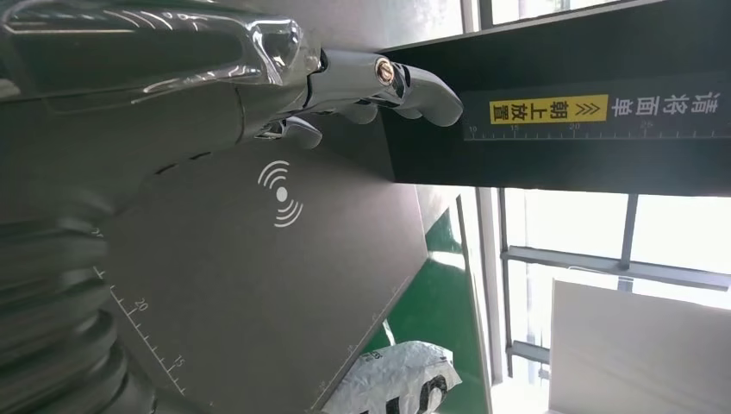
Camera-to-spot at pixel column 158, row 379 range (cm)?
About 21.5 cm.
